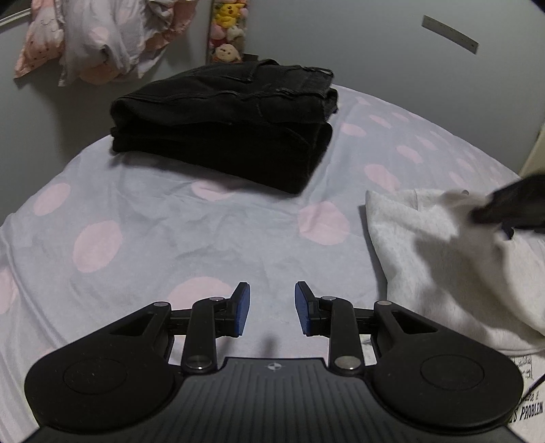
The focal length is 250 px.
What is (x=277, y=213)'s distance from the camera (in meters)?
0.304

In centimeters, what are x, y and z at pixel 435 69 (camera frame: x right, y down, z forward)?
(107.1, -104.3, 117.0)

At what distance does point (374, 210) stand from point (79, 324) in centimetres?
35.3

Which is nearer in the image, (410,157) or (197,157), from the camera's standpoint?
(197,157)

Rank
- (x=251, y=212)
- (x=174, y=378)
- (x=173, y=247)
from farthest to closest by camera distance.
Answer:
1. (x=251, y=212)
2. (x=173, y=247)
3. (x=174, y=378)

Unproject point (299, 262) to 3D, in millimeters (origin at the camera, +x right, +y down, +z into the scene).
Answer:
(28, 37, 260)

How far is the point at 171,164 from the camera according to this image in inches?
13.53

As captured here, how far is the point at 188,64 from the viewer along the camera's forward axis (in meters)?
1.429

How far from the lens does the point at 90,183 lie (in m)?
0.297

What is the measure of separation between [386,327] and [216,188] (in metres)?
0.281

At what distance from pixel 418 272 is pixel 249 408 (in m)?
0.253

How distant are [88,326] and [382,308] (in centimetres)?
23.6

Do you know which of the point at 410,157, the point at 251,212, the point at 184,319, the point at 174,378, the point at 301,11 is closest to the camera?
the point at 174,378

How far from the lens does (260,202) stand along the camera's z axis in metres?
0.314

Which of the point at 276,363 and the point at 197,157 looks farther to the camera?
the point at 197,157

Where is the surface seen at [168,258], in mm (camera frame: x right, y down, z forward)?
(-106, 32, 240)

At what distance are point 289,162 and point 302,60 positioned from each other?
5.359 ft

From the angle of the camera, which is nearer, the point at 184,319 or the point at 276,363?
the point at 276,363

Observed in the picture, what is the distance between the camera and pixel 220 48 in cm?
143.9

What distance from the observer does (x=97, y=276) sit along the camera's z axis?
211mm

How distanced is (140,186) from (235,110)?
0.161 metres

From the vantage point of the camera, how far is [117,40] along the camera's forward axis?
54.5 centimetres

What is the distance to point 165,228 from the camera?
26.5 cm
